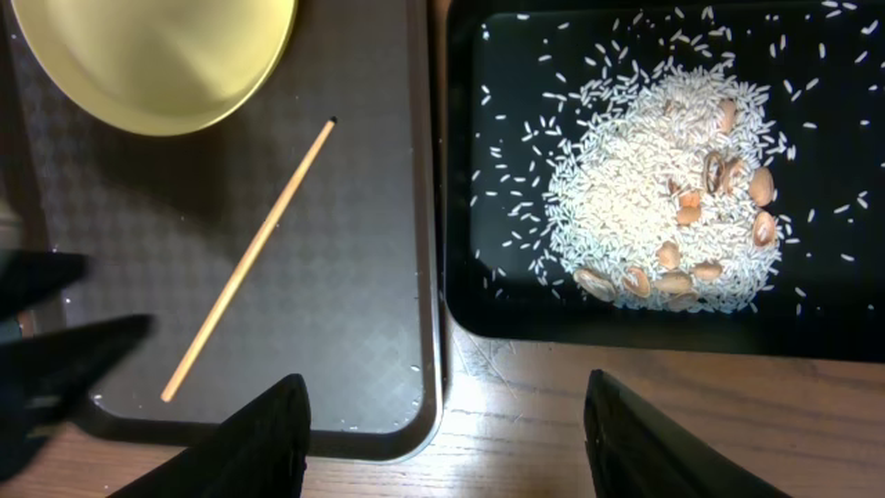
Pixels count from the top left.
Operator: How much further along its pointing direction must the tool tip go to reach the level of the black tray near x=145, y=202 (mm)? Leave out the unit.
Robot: 217
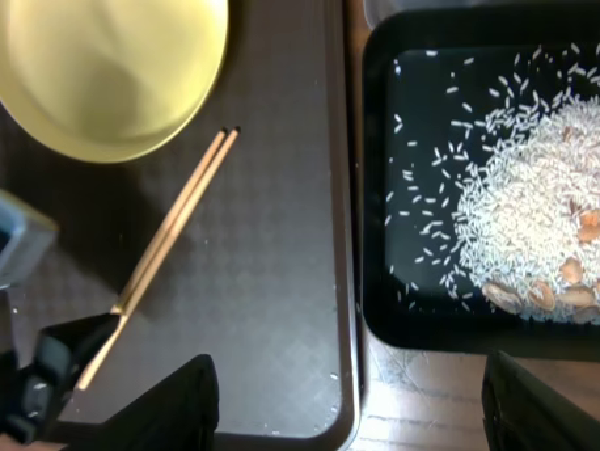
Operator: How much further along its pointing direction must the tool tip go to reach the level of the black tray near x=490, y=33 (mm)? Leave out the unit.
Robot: 196
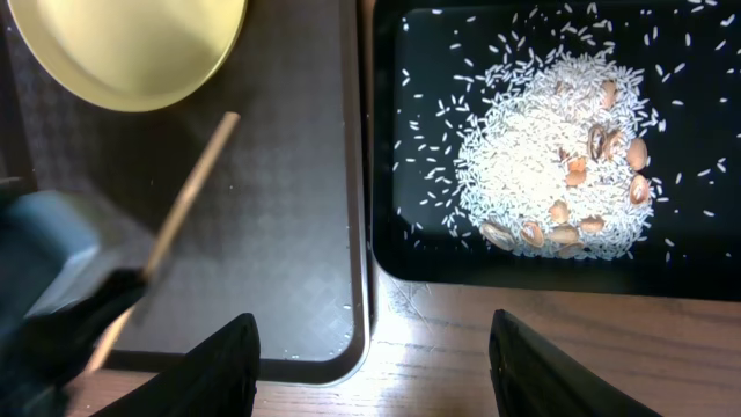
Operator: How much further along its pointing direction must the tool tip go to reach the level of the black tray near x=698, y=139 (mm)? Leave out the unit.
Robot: 163
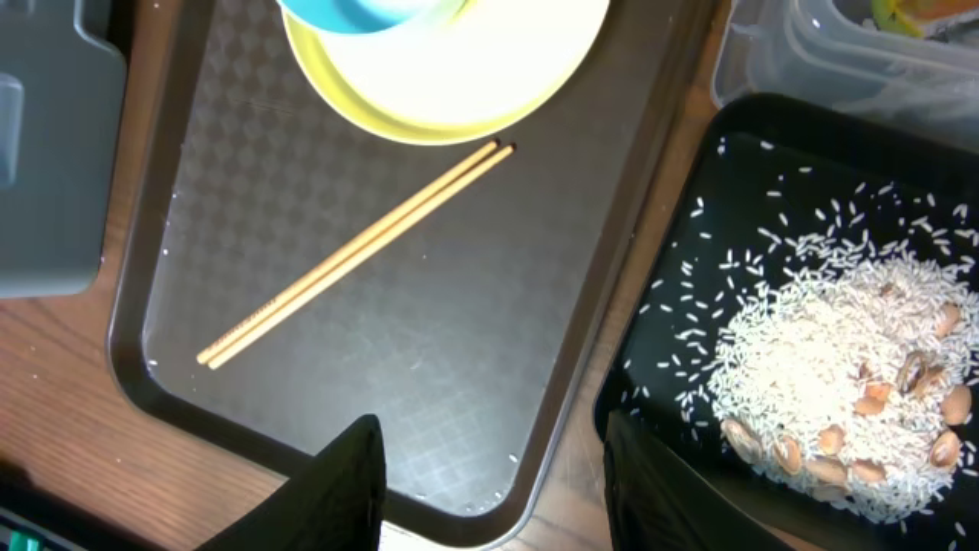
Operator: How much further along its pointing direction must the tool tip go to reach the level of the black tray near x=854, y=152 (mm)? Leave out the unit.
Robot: 169
